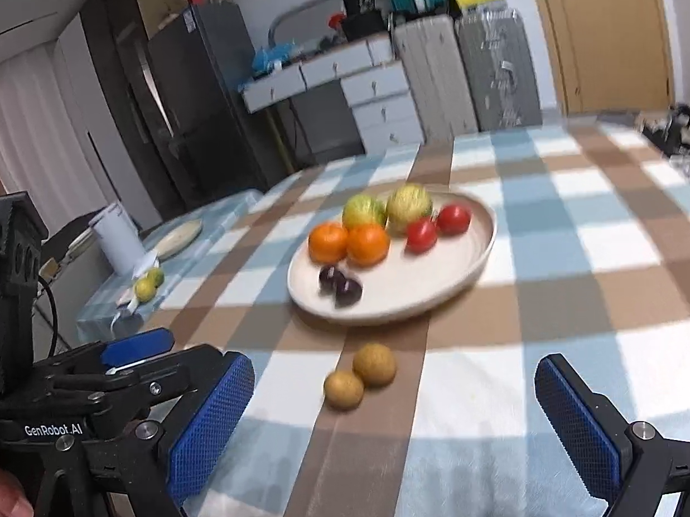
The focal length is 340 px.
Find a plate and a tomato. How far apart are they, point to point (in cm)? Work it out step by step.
Plate: at (182, 236), depth ≈ 93.3 cm
Tomato: at (420, 233), depth ≈ 31.9 cm
Difference across the image ≈ 70.0 cm
Depth difference = 93.3 - 31.9 = 61.4 cm
Total distance = √(difference across the image² + depth difference²) = √(70.0² + 61.4²) = 93.1 cm
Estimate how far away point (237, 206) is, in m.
1.01
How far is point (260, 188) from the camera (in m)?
2.26
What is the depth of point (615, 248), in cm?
25.7
